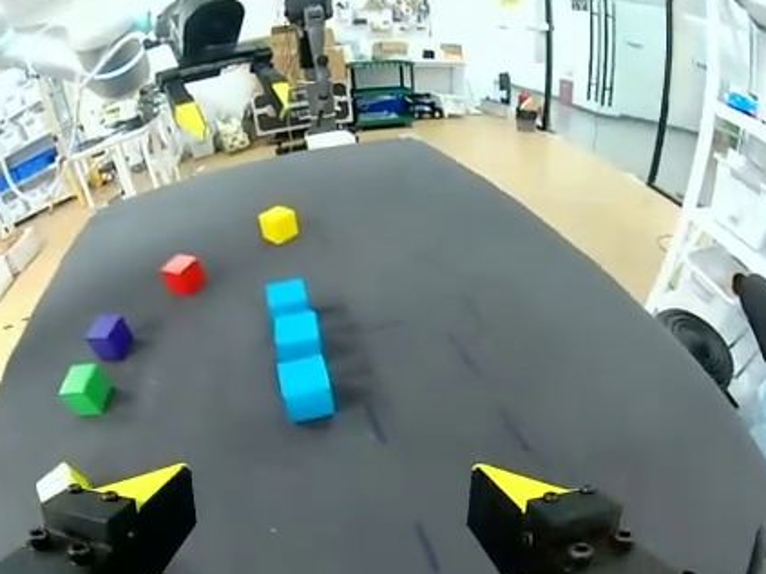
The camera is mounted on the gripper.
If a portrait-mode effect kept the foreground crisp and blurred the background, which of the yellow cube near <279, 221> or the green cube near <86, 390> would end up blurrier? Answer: the yellow cube
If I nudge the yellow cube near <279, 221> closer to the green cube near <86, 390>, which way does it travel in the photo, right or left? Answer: left
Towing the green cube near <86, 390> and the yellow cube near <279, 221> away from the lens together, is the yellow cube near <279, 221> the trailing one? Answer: no
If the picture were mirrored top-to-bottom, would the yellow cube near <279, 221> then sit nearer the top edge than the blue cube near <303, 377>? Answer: no
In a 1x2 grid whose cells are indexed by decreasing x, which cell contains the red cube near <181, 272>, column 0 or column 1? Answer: column 1
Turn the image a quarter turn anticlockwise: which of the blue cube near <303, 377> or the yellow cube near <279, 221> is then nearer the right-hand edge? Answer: the blue cube
